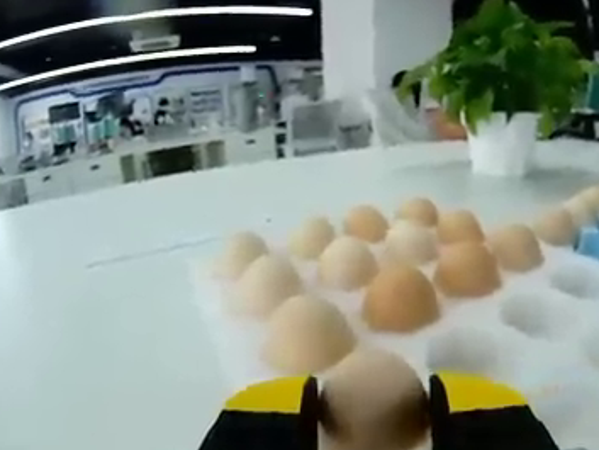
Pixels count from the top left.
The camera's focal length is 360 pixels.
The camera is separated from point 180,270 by 33.8 centimeters.
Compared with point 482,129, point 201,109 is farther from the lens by 519.9 centimeters.
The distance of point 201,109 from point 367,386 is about 629.4 centimeters.
